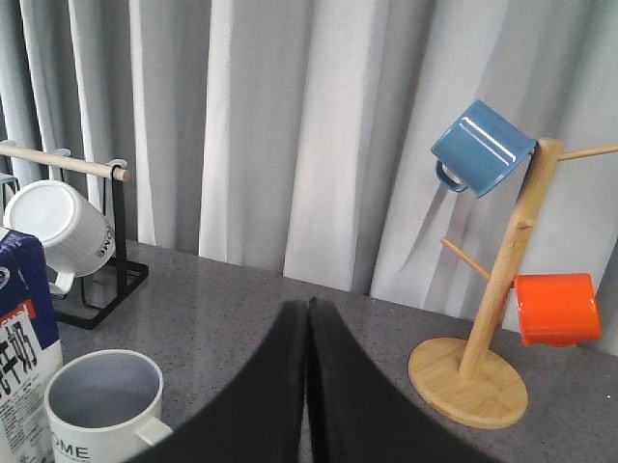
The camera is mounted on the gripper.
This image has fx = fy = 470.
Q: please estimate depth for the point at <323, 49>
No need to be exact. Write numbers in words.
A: Five hundred seventy-five millimetres
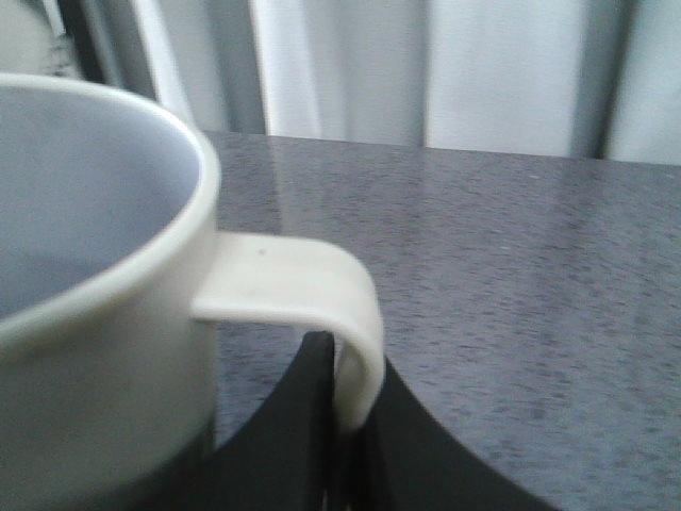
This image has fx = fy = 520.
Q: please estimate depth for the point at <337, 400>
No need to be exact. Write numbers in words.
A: Eighty-seven millimetres
